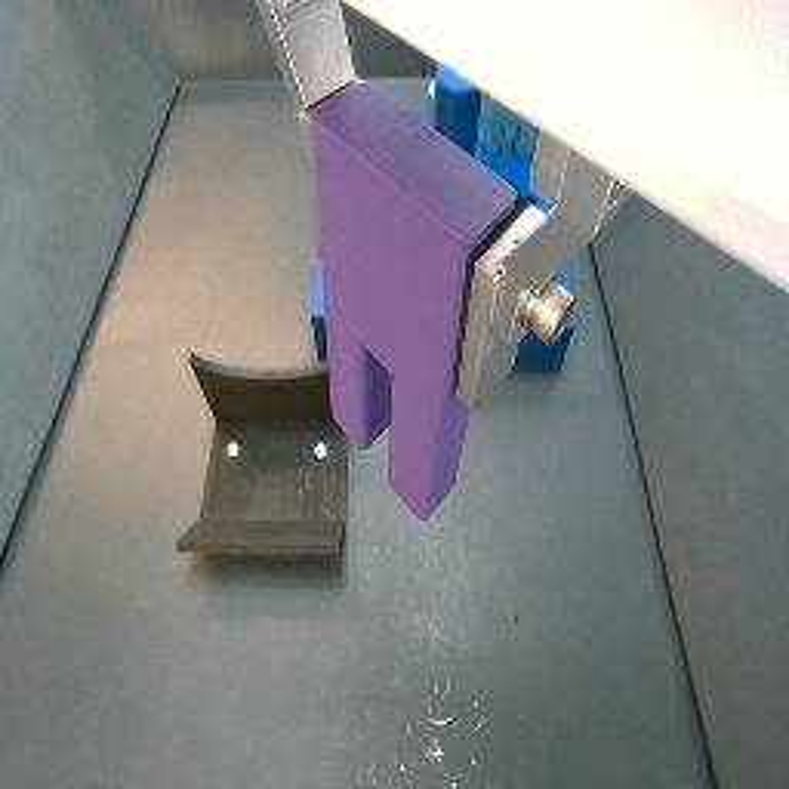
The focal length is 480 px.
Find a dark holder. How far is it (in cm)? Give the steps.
Location: (278, 466)
Opposite edges: (211, 454), (346, 464)
Span in pixels = √((346 − 211)² + (464 − 454)²) = 135 px
Actual span ≈ 11.7 cm
Distance from the camera = focal length × actual span / span in pixels = 480 × 11.7 / 135 = 41.6 cm
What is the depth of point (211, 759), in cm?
32.2
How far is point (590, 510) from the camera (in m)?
0.392
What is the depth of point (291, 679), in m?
0.343
